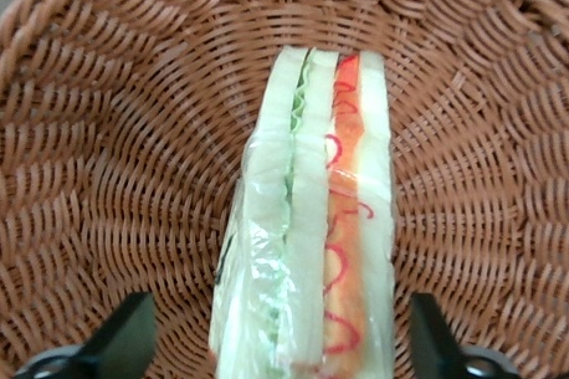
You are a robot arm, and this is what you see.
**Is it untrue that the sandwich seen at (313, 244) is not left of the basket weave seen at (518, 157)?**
yes

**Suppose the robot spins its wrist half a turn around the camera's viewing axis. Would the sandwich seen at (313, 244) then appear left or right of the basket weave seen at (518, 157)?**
right

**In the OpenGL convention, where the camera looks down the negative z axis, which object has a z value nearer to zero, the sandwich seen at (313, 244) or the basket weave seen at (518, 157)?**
the sandwich

